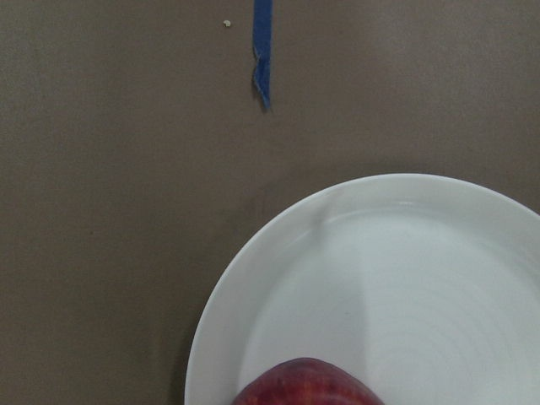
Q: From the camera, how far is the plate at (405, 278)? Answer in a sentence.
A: I'd say 17.8 cm.
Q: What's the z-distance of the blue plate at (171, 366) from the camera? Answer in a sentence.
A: I don't see a blue plate.
